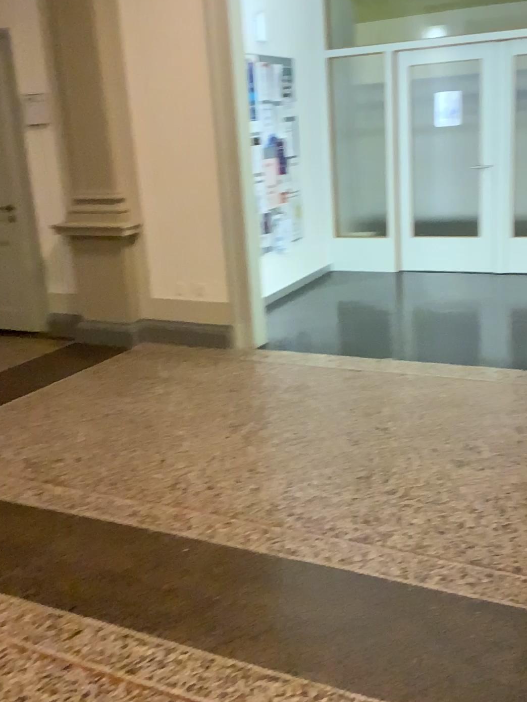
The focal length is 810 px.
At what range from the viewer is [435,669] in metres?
2.24

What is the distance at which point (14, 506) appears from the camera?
135 inches

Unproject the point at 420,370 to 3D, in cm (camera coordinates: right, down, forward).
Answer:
(94, 12, 482)

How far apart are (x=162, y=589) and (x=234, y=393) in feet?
6.63

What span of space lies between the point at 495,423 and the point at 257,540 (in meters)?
1.53

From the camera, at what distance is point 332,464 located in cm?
363

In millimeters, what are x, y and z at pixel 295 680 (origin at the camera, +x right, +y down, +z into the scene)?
(88, 906, 2247)

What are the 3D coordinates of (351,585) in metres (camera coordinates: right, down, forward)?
(0.29, 0.77, 2.67)

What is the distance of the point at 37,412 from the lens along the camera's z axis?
4565 mm

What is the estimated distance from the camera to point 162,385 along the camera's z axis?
16.0 feet

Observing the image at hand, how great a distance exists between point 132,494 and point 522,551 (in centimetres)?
160

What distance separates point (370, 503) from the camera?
324 cm

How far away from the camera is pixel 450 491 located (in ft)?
10.8

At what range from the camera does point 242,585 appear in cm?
272

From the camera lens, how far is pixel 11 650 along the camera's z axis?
8.16 feet
